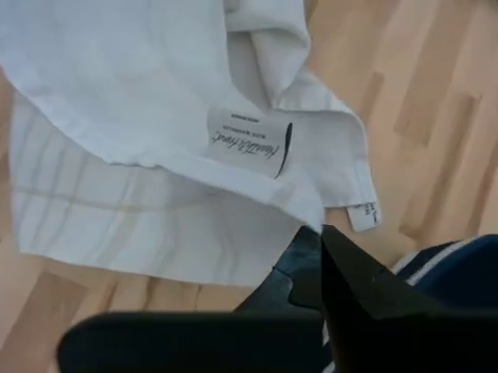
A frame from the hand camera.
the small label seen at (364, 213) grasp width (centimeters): 3
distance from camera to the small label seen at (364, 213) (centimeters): 37
